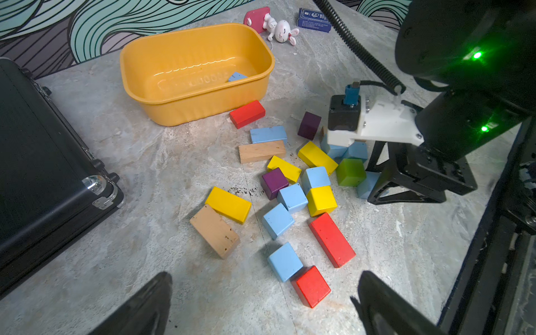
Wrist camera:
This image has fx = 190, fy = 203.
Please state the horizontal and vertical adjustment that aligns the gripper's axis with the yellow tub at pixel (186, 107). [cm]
left: 12.5 cm and up: 3.6 cm
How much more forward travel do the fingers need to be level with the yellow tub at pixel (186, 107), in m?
0.248 m
